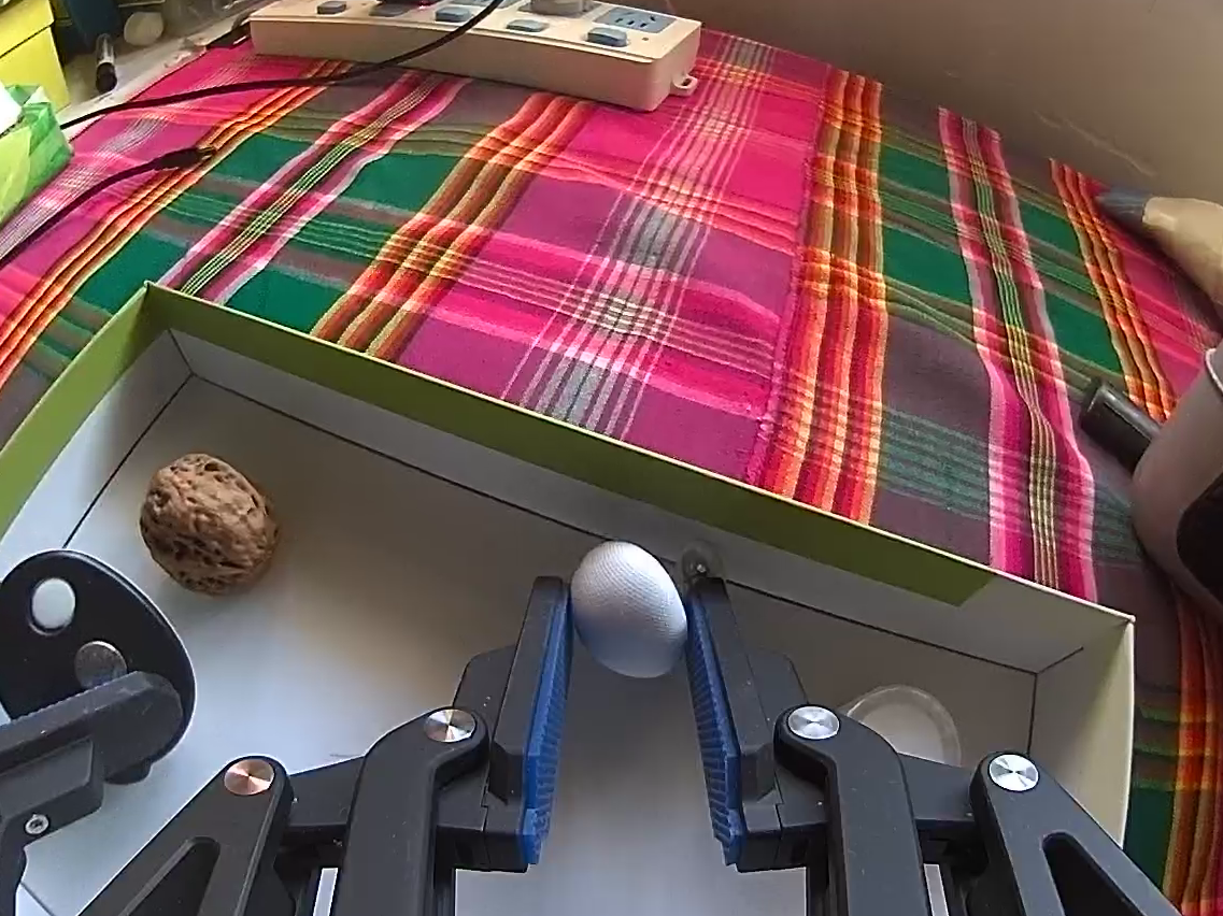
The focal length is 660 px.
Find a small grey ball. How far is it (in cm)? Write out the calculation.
Pixel: (628, 610)
Endpoints: (624, 542), (631, 677)
Size in the image = √((631 − 624)² + (677 − 542)²) = 135 px
Real size ≈ 2.4 cm
Depth = focal length × real size / size in the image = 660 × 2.4 / 135 = 11.7 cm
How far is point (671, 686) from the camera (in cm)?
12.6
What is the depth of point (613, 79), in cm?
26.0
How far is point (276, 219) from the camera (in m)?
0.20
